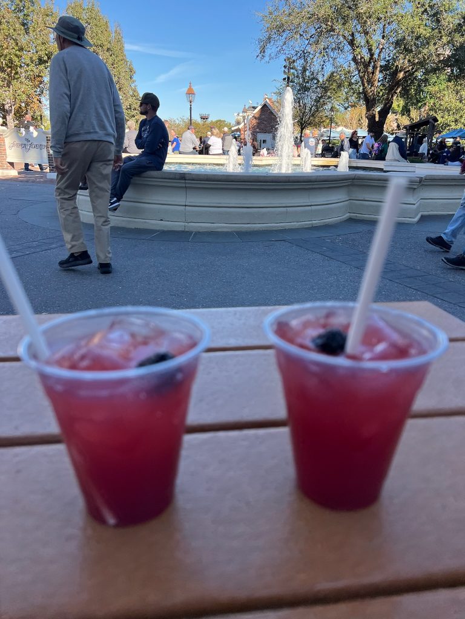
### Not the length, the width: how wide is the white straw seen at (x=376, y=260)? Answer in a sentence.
The white straw seen at (x=376, y=260) measures 8 mm across.

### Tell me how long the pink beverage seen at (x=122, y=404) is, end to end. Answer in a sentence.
The estimate for the length of the pink beverage seen at (x=122, y=404) is 119 mm.

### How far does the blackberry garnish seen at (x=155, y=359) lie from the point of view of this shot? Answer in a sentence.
Seen from the camera, the blackberry garnish seen at (x=155, y=359) lies at a depth of 349 mm.

